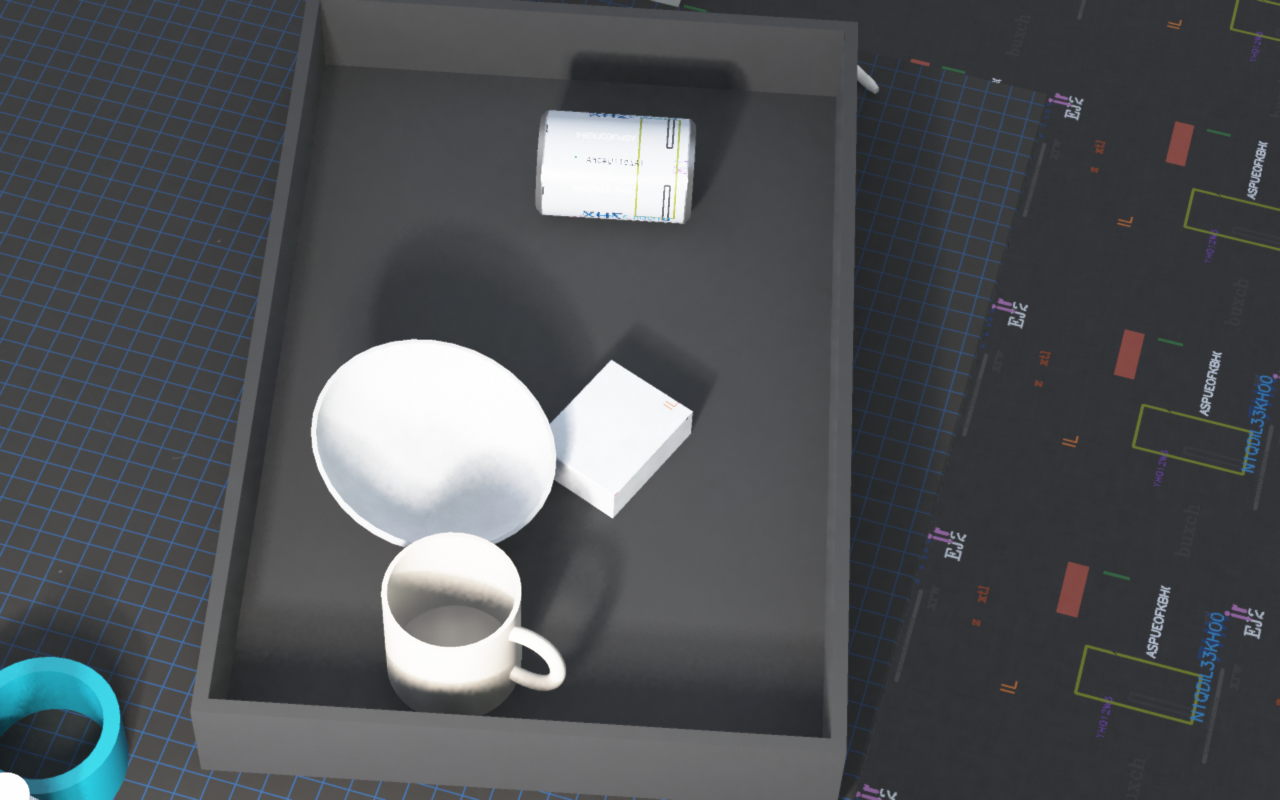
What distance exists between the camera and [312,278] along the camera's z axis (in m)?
2.068

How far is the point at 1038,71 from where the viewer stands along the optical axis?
343.9 centimetres

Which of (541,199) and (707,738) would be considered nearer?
(707,738)

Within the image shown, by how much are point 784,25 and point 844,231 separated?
19.3 centimetres

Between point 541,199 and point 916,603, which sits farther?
point 916,603

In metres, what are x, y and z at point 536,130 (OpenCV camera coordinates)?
(-0.076, -0.198, 2.153)

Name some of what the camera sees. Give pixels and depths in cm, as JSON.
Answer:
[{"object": "mug", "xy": [458, 611], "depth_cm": 191.0}, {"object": "can", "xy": [615, 166], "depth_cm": 205.1}]

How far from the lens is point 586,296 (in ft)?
6.781

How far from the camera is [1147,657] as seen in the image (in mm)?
2985

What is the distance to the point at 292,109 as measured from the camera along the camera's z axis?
6.769 feet

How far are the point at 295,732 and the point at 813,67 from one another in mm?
666

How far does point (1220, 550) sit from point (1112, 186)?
1.617 feet

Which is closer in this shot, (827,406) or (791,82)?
(827,406)

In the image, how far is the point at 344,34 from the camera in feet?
7.073

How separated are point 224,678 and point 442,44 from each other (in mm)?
545

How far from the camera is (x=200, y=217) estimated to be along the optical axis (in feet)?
6.891

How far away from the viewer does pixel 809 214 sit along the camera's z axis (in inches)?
83.32

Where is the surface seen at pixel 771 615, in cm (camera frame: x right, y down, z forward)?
(8.6, 14.1, 192.1)
